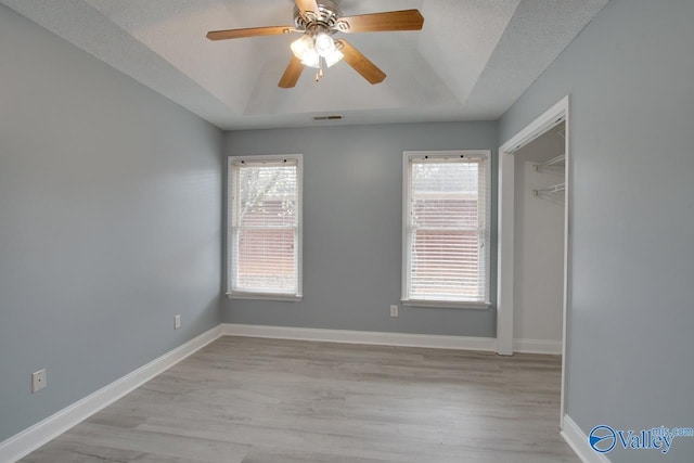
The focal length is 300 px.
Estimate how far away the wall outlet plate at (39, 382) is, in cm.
179.3
